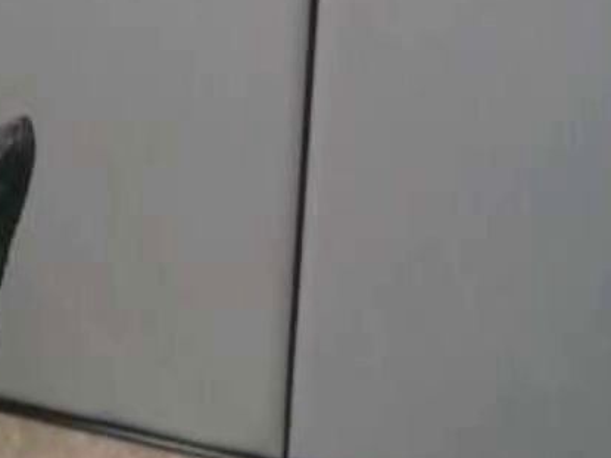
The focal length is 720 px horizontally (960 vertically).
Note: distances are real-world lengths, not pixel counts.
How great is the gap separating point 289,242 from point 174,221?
12.1cm

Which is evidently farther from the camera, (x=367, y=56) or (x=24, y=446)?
(x=24, y=446)

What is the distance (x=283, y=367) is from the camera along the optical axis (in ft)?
2.61

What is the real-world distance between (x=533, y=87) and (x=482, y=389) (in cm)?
25.6

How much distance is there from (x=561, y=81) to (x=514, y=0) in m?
0.07

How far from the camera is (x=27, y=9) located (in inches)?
26.56

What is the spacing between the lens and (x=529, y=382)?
2.470 feet

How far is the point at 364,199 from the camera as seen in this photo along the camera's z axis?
700mm

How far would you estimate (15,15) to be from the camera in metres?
0.68

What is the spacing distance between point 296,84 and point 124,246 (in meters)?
0.24

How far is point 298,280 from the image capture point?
74.9cm

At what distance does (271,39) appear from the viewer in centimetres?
65.1

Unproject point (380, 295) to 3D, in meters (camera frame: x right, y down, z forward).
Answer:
(0.075, 0.048, 0.740)

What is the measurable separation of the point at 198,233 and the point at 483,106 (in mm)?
302

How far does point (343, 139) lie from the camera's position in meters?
0.68

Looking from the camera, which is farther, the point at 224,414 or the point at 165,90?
the point at 224,414

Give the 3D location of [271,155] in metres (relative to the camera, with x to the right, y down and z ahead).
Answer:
(-0.034, -0.055, 0.697)

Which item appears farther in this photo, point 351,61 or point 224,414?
point 224,414

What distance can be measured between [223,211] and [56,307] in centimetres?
22.7

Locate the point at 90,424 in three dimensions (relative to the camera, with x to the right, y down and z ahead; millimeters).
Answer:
(-258, 173, 870)

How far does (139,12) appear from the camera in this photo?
65.9cm
